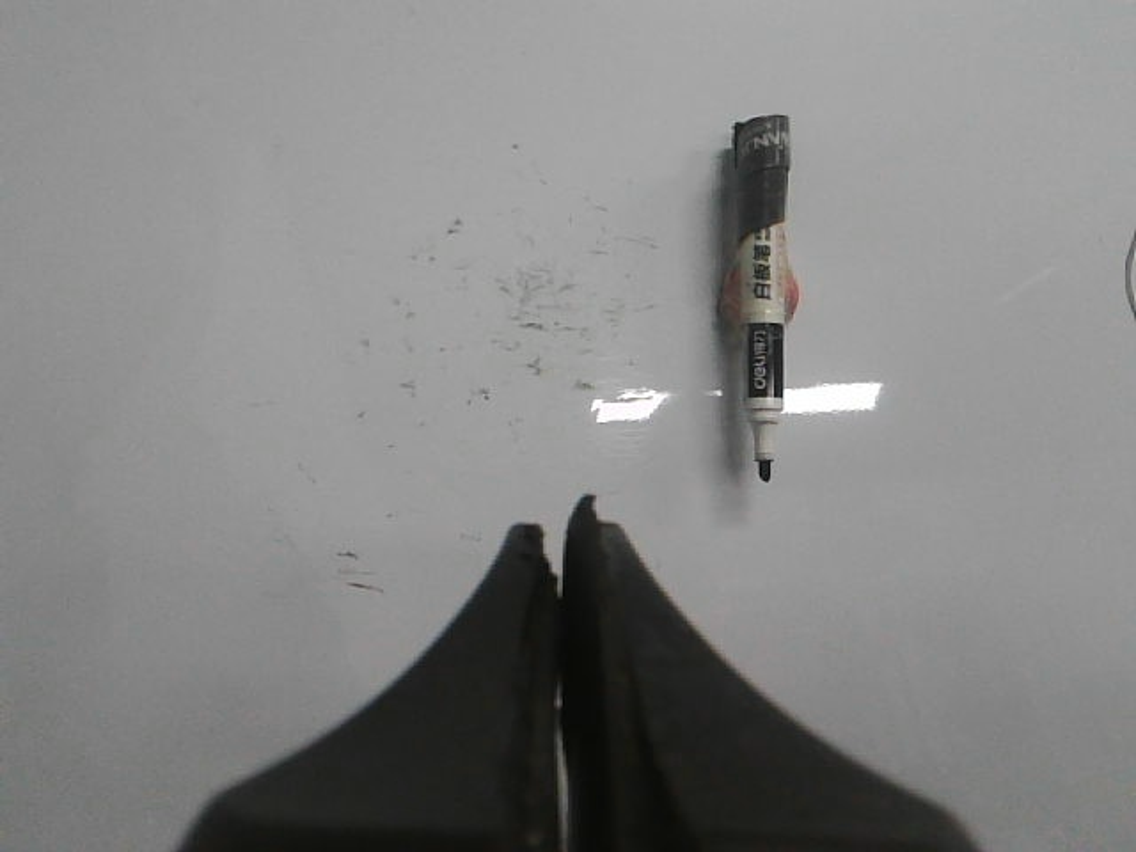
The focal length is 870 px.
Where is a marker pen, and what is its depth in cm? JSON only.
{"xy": [758, 137], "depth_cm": 32.7}
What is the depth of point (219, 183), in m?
0.347
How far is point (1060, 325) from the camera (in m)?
0.350
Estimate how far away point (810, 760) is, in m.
0.065
